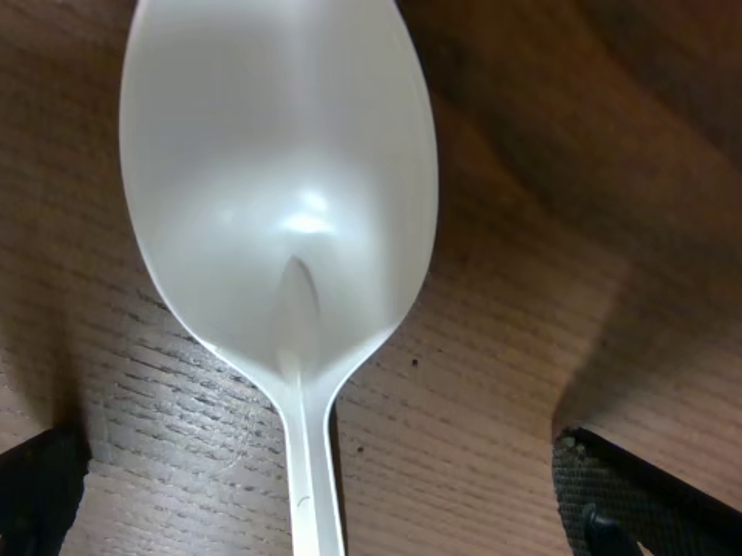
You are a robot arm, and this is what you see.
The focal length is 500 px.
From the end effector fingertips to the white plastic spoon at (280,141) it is 2 inches.
